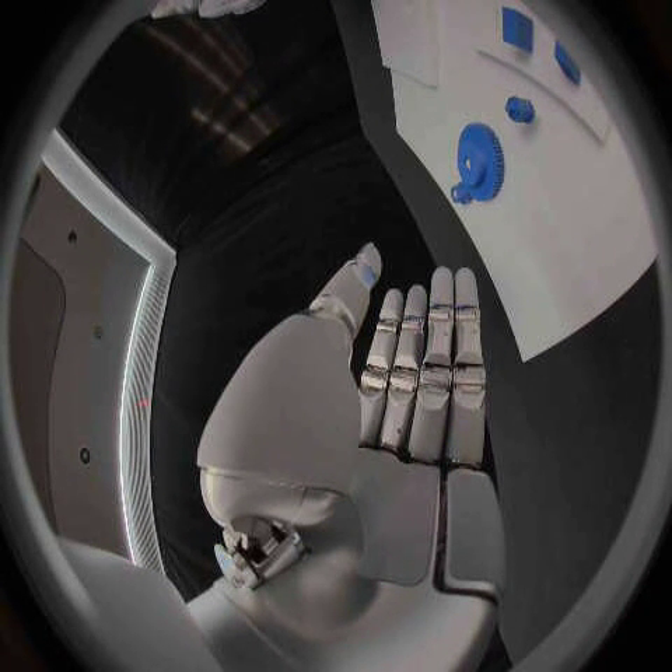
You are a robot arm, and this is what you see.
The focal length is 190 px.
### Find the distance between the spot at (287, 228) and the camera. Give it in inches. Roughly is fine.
41 inches

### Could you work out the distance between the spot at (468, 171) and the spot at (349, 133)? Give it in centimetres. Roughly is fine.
134 centimetres

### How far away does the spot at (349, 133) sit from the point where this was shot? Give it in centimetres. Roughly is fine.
102 centimetres

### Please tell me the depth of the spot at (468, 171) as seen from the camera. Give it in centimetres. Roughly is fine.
13 centimetres

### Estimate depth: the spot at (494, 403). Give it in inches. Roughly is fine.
9 inches

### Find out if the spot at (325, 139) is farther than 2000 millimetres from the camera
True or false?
false

